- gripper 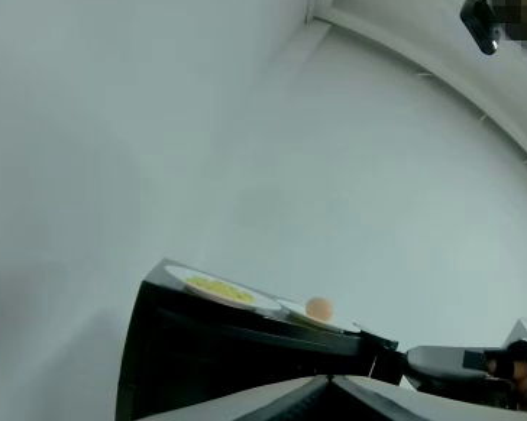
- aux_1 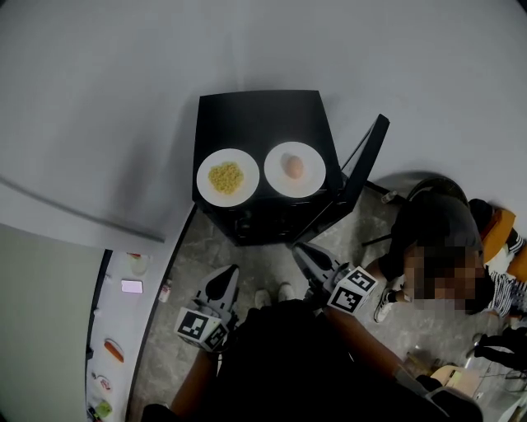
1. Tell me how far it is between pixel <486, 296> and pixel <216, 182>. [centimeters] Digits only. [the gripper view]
167.3
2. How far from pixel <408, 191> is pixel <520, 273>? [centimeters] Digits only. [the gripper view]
110.3
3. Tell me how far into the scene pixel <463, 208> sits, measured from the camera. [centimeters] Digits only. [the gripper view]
98.0
